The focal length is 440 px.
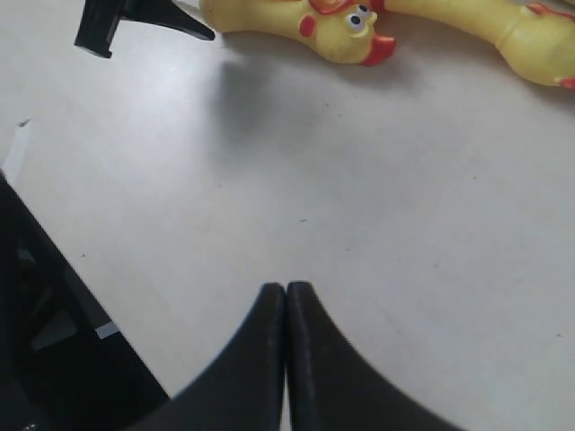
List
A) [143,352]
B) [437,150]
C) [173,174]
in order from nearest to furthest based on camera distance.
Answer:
[437,150] < [143,352] < [173,174]

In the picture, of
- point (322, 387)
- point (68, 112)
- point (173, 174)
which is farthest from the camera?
point (68, 112)

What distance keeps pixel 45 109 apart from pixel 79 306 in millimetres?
231

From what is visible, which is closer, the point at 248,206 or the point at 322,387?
the point at 322,387

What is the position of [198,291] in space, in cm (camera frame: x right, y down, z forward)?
(-6.8, 7.4, 34.6)

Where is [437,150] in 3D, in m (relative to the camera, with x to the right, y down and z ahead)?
(0.110, -0.034, 0.323)

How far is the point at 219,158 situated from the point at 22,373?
33.1 cm

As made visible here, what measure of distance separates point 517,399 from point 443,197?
0.132 m

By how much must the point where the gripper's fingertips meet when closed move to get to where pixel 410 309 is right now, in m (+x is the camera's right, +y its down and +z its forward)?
(0.085, 0.044, 0.180)

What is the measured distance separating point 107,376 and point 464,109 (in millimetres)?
465

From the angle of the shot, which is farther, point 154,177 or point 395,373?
point 154,177

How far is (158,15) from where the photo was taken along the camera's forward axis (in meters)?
0.322

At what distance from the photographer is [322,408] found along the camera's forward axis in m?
0.063

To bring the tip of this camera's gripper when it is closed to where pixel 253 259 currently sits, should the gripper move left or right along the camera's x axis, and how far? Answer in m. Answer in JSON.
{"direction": "left", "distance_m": 0.024}

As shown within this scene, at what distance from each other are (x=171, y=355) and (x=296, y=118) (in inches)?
8.23

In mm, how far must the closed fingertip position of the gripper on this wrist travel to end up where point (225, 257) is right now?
232

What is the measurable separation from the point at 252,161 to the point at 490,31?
0.640 ft

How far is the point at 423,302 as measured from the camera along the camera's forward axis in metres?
0.299

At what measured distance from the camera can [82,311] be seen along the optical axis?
0.527 m

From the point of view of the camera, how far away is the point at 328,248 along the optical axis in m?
0.326

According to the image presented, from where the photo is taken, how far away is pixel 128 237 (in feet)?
1.236

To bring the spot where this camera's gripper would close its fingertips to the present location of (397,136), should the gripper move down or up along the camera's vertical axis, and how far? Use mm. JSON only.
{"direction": "up", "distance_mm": 78}

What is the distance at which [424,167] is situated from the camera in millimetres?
323

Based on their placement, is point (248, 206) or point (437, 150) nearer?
point (437, 150)

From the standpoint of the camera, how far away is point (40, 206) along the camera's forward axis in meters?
0.411

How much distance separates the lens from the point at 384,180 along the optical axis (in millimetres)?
328

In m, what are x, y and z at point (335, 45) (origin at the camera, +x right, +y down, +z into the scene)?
(0.037, -0.114, 0.332)
